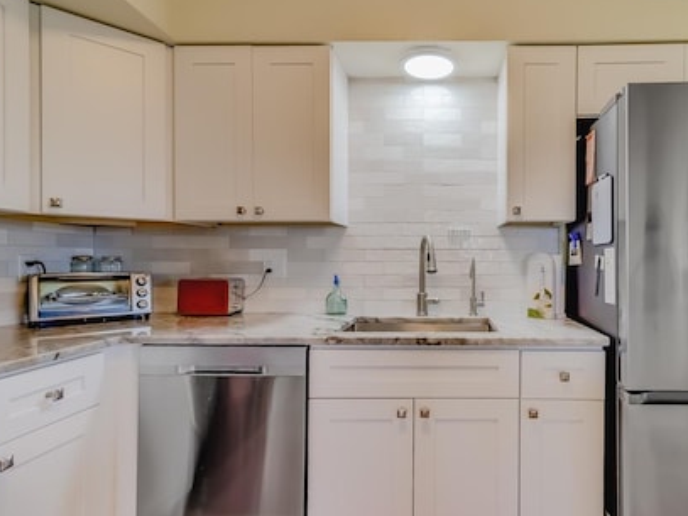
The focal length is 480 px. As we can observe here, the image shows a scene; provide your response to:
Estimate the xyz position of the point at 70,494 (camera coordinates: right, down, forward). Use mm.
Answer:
(-892, 773, 1710)

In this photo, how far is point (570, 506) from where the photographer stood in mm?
1771

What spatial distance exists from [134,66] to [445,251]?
1.68 metres

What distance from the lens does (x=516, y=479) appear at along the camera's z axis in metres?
1.79

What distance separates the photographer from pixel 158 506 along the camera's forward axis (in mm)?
1923

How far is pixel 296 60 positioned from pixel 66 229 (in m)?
1.41

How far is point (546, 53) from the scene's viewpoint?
2003mm

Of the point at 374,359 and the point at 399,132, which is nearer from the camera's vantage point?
the point at 374,359

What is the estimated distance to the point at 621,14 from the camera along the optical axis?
1.92 meters

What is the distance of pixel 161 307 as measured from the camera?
2.63m

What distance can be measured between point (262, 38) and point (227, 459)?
176cm

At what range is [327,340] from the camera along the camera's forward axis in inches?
72.2

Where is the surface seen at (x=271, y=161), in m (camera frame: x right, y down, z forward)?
(-0.32, -0.44, 2.18)

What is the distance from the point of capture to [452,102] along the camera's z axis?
2.45m

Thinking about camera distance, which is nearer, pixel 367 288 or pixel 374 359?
pixel 374 359

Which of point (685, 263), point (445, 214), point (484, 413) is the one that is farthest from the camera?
point (445, 214)

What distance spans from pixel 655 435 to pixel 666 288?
50 cm

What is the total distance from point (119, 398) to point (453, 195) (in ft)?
5.73

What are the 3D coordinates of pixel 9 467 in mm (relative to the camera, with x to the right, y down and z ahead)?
(-937, 586, 1477)

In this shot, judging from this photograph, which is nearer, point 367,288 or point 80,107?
point 80,107

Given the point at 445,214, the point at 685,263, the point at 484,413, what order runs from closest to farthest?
the point at 685,263 < the point at 484,413 < the point at 445,214

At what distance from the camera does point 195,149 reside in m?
2.22

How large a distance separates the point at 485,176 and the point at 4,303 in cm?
225
